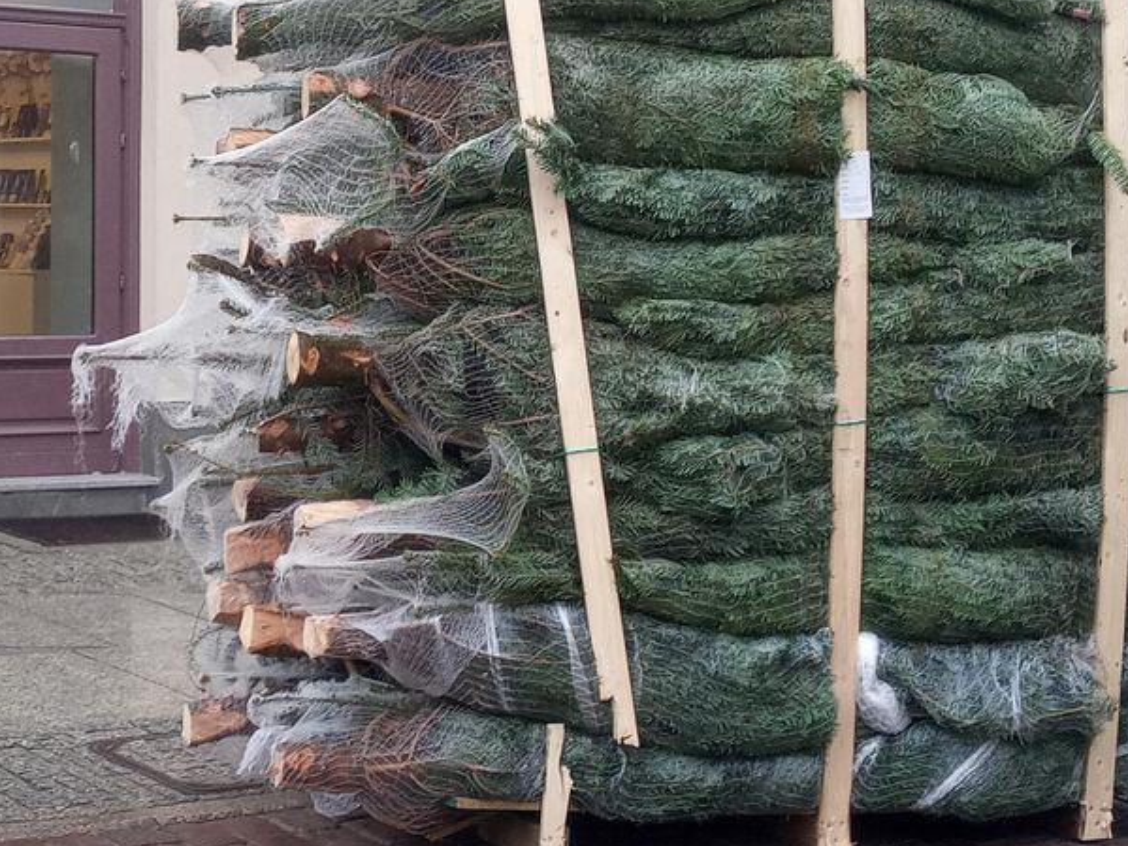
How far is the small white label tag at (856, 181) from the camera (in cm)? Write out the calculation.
Opposite edges: (854, 150), (854, 221)
Real size ~ 16.4 cm
Size in the image = 221 - 150 = 71 px
Focal length ~ 2230 px
Distance from the camera = focal length * real size / size in the image = 2230 * 16.4 / 71 = 515.1 cm
